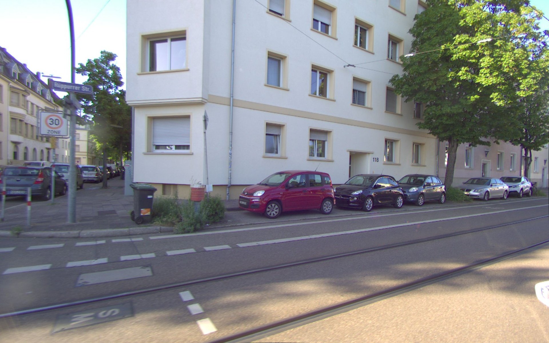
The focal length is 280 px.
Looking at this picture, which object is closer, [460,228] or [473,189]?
[460,228]

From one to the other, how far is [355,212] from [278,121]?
5441mm

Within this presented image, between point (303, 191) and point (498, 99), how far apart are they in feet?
37.2

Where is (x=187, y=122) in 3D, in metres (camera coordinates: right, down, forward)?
(-3.74, -2.08, 11.82)

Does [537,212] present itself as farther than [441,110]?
No

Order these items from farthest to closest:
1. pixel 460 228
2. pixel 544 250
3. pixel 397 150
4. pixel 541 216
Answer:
pixel 397 150
pixel 541 216
pixel 460 228
pixel 544 250

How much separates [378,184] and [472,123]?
27.4 ft

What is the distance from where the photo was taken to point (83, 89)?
22.6 feet

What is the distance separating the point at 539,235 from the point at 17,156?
51.1m

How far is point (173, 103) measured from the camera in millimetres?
11628

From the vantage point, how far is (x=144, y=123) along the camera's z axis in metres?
12.0

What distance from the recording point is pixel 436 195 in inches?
597

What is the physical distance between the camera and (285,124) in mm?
13529

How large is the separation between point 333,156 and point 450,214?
6.45m

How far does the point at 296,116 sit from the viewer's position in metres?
13.8

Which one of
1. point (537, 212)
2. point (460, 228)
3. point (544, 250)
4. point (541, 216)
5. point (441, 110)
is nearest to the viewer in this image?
point (544, 250)

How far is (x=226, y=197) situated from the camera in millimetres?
12016

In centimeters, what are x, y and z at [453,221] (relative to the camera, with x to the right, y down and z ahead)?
(555, 143, 884)

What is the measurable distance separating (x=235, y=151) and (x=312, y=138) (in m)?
4.81

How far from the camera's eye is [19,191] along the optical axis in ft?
38.0

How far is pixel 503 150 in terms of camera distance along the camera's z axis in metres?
29.4

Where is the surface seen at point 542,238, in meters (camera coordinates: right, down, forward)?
(6.35, 1.49, 6.71)

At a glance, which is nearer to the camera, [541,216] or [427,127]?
[541,216]
